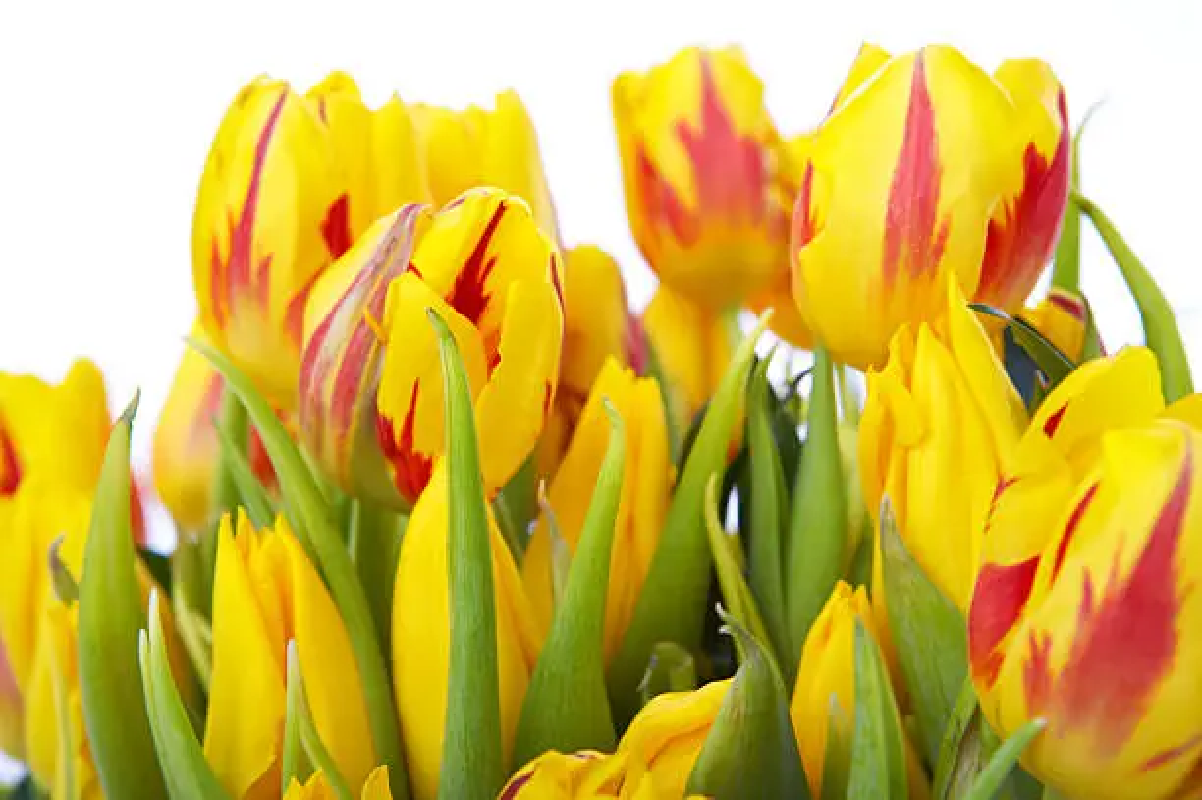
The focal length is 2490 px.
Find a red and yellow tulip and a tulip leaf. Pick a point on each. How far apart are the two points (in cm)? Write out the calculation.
Red and yellow tulip: pixel (926, 195), depth ~ 42.6 cm
Tulip leaf: pixel (680, 545), depth ~ 44.9 cm
Difference across the image ~ 7.4 cm
Depth difference = 44.9 - 42.6 = 2.3 cm
Straight-line distance = sqrt(difference across the image**2 + depth difference**2) = sqrt(7.4**2 + 2.3**2) = 7.7 cm
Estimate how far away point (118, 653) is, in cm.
43.3
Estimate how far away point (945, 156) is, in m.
0.42
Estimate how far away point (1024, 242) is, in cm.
43.4
